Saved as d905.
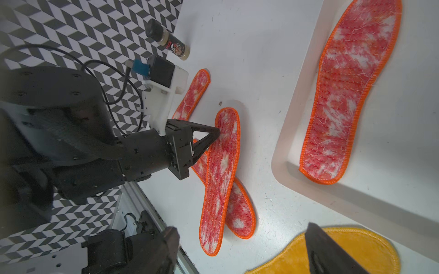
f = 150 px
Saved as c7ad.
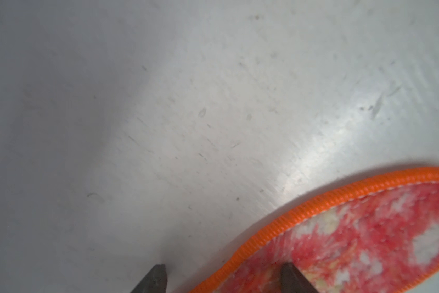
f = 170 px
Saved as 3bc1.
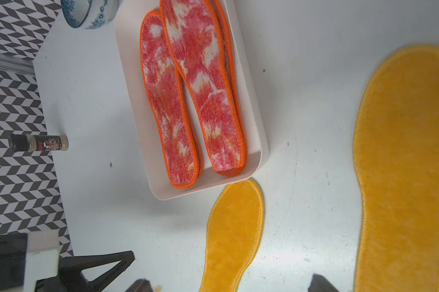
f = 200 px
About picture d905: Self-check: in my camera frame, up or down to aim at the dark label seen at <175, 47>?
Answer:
up
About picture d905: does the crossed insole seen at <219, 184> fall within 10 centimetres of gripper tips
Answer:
no
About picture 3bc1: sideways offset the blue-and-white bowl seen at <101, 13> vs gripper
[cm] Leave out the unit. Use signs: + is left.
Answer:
+20.1
